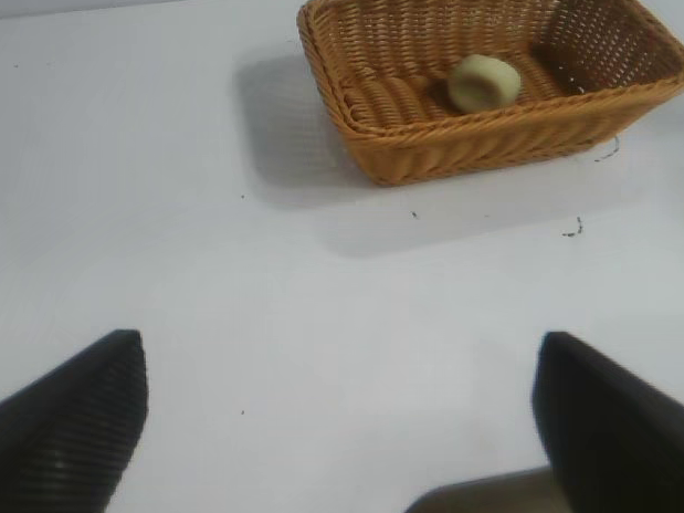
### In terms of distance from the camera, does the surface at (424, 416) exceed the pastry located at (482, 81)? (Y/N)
N

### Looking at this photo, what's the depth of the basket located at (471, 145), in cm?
40.0cm

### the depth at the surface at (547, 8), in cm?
51.1cm

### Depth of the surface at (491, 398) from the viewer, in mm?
351mm

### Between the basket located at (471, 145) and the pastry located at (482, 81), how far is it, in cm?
8.5cm

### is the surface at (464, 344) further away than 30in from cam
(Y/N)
N

